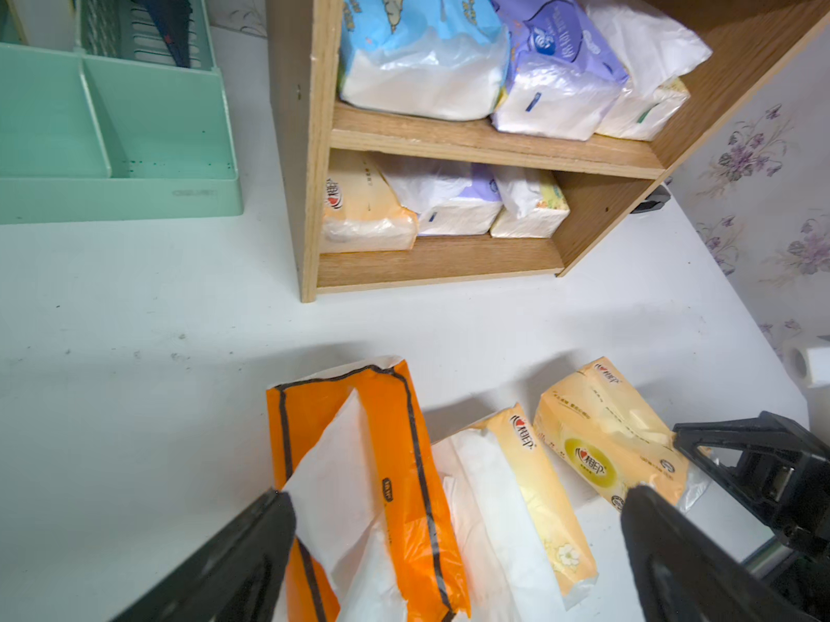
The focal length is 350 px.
If I push the purple-and-white pack seen at column 568, row 76 from its left side, will it move toward the centre or away from the centre of the photo?
Away from the centre
Hit the purple-and-white pack seen at column 568, row 76 from its left side, as seen in the image: would it move toward the picture's middle?
No
